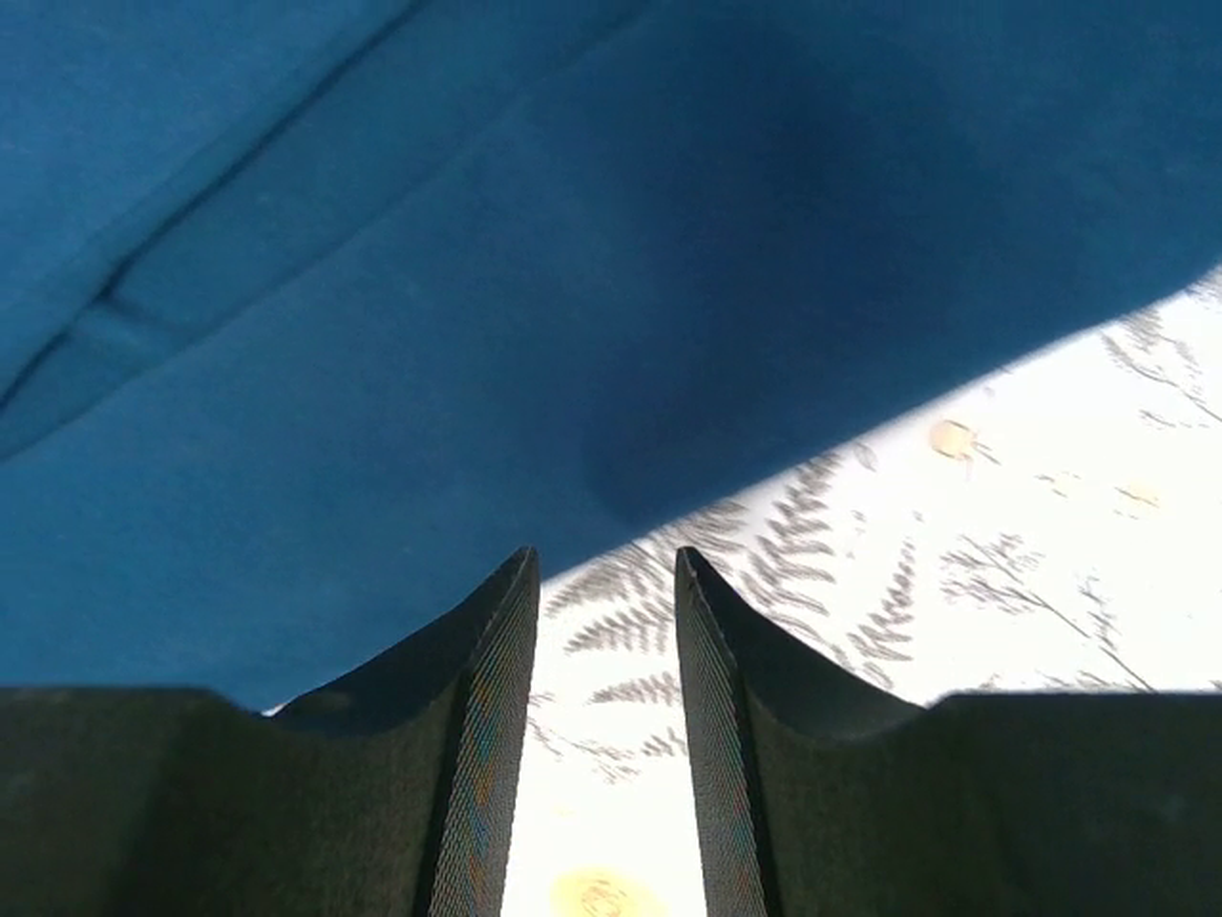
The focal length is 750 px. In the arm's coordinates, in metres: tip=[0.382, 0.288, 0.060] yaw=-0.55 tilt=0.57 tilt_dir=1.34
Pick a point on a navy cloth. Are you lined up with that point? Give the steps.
Navy cloth: pixel (545, 276)
Where the gripper would land: (640, 490)
Gap right in the picture ≈ -0.022 m
Gap up in the picture ≈ 0.052 m
Picture right, in the arm's axes = (cos(yaw), sin(yaw)) = (cos(-0.55), sin(-0.55)) = (0.853, -0.523)
Picture up, in the arm's axes = (-sin(yaw), cos(yaw)) = (0.523, 0.853)
Move = gap right × picture right + gap up × picture up = -0.022 × (0.853, -0.523) + 0.052 × (0.523, 0.853) = (0.008, 0.056) m
Target = tip + move = (0.382, 0.288) + (0.008, 0.056) = (0.390, 0.344) m
Length of the move = √(0.008² + 0.056²) = 0.057 m
Lined up (within 0.02 m)? 0.057 ≥ 0.02, so no
